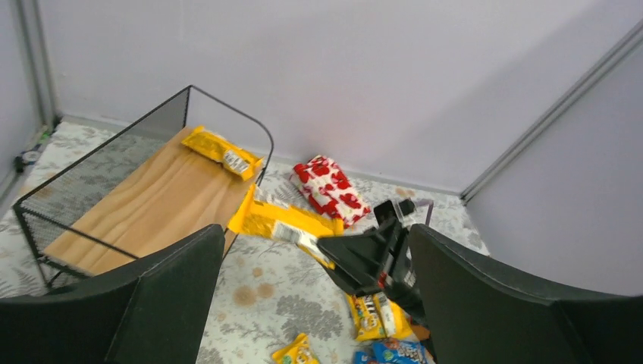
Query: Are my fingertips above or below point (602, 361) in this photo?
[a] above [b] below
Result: a
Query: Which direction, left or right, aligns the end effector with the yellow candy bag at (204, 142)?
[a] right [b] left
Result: b
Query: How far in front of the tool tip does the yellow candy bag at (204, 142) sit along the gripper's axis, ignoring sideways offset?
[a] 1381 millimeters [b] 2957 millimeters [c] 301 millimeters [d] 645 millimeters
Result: c
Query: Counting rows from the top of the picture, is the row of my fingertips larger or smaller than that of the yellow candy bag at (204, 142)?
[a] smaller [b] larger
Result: b
